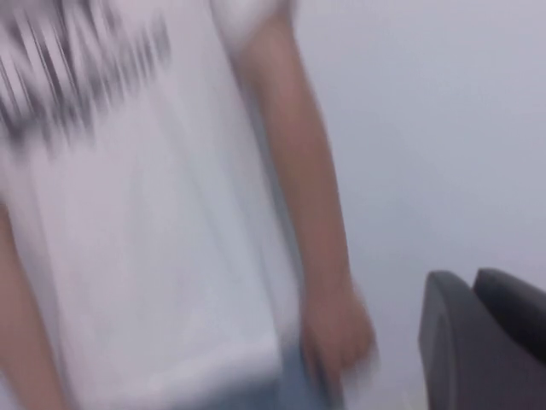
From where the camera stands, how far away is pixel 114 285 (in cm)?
58.0

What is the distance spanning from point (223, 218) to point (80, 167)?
0.161 meters

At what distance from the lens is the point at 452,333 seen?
0.090m

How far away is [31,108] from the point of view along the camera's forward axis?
547mm

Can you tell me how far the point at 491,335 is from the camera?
3.44 inches

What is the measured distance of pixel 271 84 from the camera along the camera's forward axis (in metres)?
0.584

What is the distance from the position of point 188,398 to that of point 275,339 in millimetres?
121

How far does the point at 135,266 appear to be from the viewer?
0.577m

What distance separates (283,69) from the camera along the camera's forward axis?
58.4 centimetres

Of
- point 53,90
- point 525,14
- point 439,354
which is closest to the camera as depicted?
point 439,354

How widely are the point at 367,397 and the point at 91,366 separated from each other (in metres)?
0.413

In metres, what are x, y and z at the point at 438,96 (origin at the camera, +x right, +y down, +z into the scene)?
(0.226, -0.163, 0.706)

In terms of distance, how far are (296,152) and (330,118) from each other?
0.484 ft

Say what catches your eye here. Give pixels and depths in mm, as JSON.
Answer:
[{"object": "person", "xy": [129, 214], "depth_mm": 567}]

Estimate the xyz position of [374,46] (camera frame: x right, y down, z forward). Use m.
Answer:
(0.136, -0.225, 0.692)

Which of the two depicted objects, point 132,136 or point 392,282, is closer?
point 132,136

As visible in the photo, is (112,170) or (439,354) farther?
(112,170)

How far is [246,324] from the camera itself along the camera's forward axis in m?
0.602
